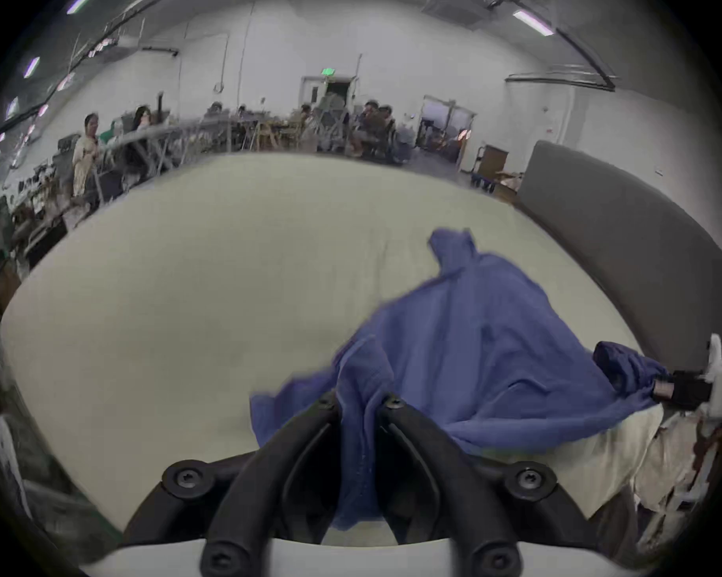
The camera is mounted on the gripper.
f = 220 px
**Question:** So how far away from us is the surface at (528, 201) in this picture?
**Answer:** About 106.1 cm

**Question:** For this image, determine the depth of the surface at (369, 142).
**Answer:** About 358.2 cm

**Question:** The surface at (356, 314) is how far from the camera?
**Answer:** About 28.7 cm

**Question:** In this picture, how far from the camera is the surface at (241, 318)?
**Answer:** About 24.9 cm

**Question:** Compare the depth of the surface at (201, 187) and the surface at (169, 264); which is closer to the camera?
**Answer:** The surface at (169, 264)

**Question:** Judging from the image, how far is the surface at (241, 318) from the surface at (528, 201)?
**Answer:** About 153.4 cm

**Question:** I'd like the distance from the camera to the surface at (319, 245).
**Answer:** About 40.3 cm

